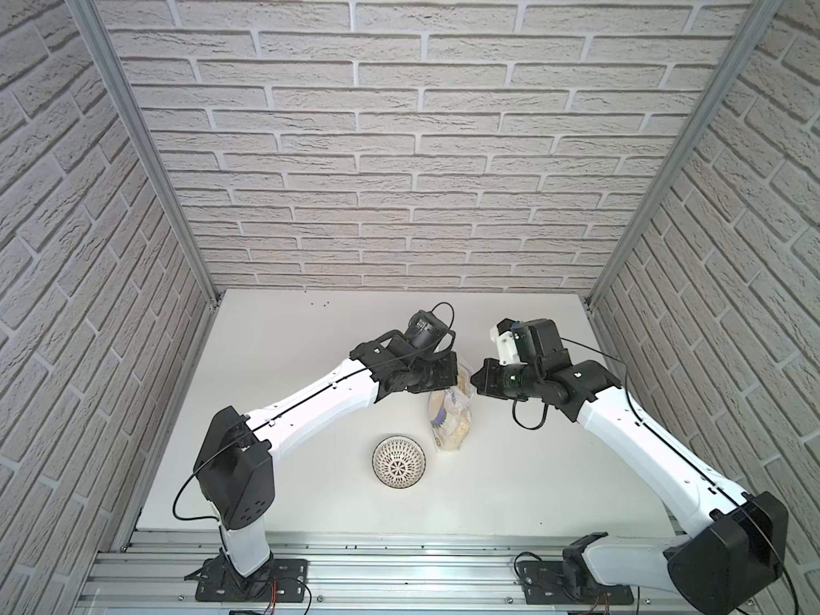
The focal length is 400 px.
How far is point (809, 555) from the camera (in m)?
0.63
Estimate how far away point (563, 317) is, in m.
1.20
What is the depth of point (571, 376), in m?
0.56
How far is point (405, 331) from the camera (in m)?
0.65
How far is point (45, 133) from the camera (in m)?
0.64
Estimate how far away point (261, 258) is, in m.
1.16
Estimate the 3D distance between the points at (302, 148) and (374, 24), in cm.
28.3
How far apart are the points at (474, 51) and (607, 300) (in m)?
0.80
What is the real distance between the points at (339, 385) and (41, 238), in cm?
53.5
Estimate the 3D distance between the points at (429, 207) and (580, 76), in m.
0.40
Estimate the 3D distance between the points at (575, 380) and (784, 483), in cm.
46.2
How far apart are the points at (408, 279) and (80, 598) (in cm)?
102.6
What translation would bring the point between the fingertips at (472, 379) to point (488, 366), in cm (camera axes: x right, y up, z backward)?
0.6, 3.4, 10.6
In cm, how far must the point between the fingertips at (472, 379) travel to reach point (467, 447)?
19.8
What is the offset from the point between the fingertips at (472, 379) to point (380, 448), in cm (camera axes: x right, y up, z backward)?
-18.7, -15.8, -6.0
